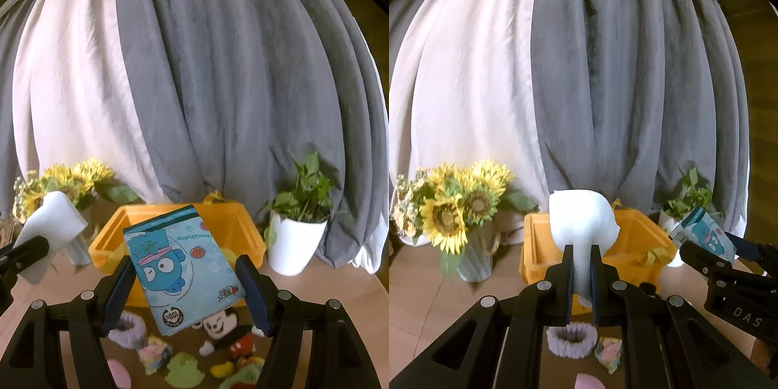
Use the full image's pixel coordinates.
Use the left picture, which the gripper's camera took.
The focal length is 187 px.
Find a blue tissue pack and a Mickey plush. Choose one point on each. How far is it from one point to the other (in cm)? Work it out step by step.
Blue tissue pack: pixel (180, 269), depth ≈ 9.7 cm
Mickey plush: pixel (228, 332), depth ≈ 23.7 cm
Difference in the image plane ≈ 17.5 cm
Depth difference = 23.7 - 9.7 = 14.0 cm
Straight-line distance = √(difference in the image plane² + depth difference²) = √(17.5² + 14.0²) = 22.4 cm
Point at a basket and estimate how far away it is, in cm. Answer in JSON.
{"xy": [110, 238], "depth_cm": 33.5}
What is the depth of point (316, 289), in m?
0.320
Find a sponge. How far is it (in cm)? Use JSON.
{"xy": [52, 215], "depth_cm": 13.5}
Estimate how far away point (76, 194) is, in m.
0.327
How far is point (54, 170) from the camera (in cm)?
35.0
